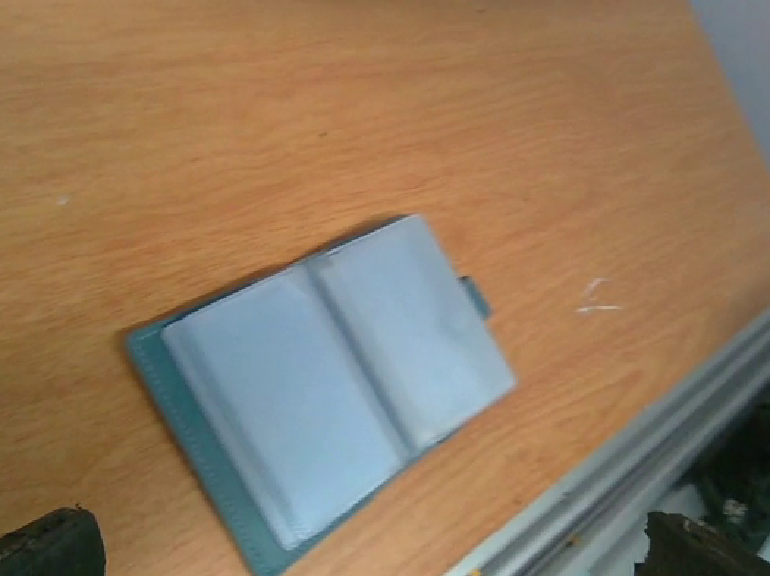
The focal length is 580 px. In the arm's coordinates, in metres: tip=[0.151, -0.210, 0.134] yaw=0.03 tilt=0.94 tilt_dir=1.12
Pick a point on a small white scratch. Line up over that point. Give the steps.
Small white scratch: at (600, 305)
Where the gripper would land: (170, 542)
Offset right in the picture ~ 0.250 m
Offset up in the picture ~ 0.147 m
Picture right, in the arm's axes = (cos(yaw), sin(yaw)) = (cos(0.03), sin(0.03)) = (1.000, 0.030)
Picture up, in the arm's axes = (-sin(yaw), cos(yaw)) = (-0.030, 1.000)
Move = offset right * picture right + offset up * picture up = 0.250 * (1.000, 0.030) + 0.147 * (-0.030, 1.000) = (0.246, 0.154) m
New position = tip + move = (0.151, -0.210) + (0.246, 0.154) = (0.397, -0.056) m
Length of the move = sqrt(0.246**2 + 0.154**2) = 0.290 m
Lined up already (within 0.02 m)? 0.290 >= 0.02, so no
